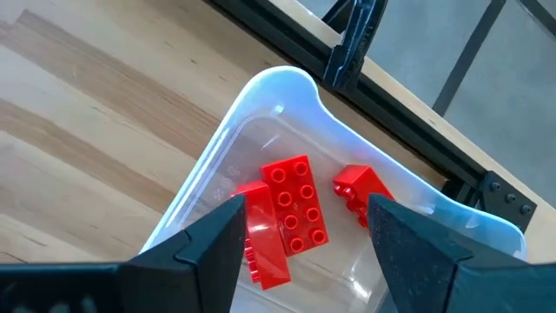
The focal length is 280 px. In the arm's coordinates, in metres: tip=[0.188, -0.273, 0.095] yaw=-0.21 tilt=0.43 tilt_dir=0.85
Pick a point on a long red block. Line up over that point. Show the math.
Long red block: at (287, 174)
Where the gripper would land: (274, 187)
Offset right in the image ≈ 0.009 m
Offset up in the image ≈ 0.009 m
Image right, in the arm's axes = (cos(yaw), sin(yaw)) = (cos(-0.21), sin(-0.21)) = (0.978, -0.208)
Image up, in the arm's axes = (-sin(yaw), cos(yaw)) = (0.208, 0.978)
Move = offset right · image right + offset up · image up = 0.009 · (0.978, -0.208) + 0.009 · (0.208, 0.978) = (0.011, 0.007) m
Goal = tip + move = (0.188, -0.273) + (0.011, 0.007) = (0.199, -0.266) m
Length of the move = √(0.011² + 0.007²) = 0.013 m
Lined up already (within 0.02 m)? 0.013 < 0.02, so yes
